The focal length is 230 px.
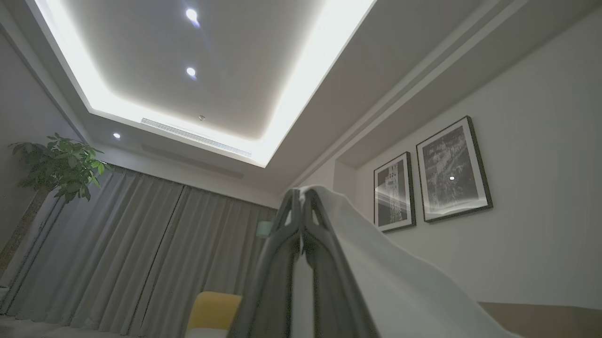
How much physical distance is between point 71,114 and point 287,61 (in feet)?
8.99

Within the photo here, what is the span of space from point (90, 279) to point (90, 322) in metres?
0.49

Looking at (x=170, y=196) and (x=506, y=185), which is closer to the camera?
(x=506, y=185)

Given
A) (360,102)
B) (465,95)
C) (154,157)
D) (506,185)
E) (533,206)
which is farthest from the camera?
(154,157)

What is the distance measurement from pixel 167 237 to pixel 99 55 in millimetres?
2309

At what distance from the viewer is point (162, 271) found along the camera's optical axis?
3047 mm

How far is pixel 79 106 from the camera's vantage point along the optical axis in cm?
261.6

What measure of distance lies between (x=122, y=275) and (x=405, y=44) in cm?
392.1

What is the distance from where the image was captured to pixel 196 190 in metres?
3.63

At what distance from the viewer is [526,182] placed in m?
1.08

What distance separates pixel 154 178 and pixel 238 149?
1410 millimetres

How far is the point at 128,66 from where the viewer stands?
2.25 meters

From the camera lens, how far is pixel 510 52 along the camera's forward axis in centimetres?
129.6

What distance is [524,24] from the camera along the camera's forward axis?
115.9 cm

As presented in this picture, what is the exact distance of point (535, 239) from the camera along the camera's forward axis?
0.98m

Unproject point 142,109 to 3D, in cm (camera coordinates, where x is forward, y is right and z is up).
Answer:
(281.1, -197.2, 87.2)

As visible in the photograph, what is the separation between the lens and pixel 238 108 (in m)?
2.58

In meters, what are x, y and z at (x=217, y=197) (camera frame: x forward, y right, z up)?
(3.725, -1.354, -0.309)

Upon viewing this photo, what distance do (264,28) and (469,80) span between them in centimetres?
152.2

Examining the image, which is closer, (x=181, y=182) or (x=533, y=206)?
(x=533, y=206)

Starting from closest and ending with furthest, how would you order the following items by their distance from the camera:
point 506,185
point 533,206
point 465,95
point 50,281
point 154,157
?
point 533,206 < point 506,185 < point 465,95 < point 50,281 < point 154,157

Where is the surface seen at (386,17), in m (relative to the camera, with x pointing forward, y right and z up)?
(1.435, 0.552, 1.035)

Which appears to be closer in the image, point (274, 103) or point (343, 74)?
point (343, 74)
